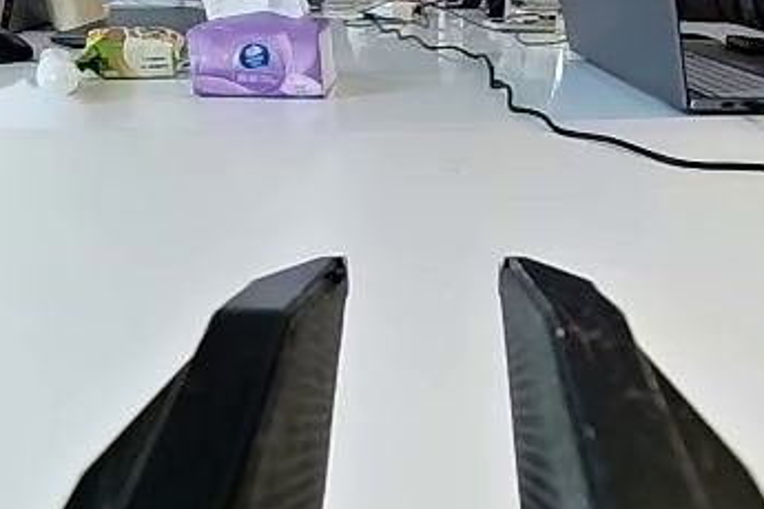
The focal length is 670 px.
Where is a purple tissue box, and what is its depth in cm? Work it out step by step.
Location: (277, 56)
Edges: (191, 55), (333, 55)
Apparent size = 333 - 191 = 142 px
True size ~ 12.6 cm
Depth = focal length * true size / apparent size = 670 * 12.6 / 142 = 59.5 cm
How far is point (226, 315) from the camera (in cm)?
7.4
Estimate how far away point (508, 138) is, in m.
0.51
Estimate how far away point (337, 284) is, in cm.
9.5
